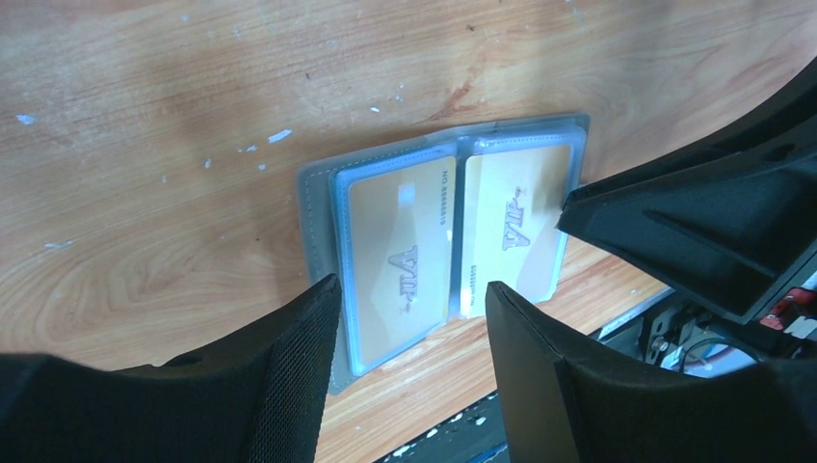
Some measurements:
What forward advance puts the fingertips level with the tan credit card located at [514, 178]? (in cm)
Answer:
6.1cm
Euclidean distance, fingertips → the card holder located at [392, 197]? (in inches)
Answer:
1.4in
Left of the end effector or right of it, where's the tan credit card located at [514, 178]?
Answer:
Right
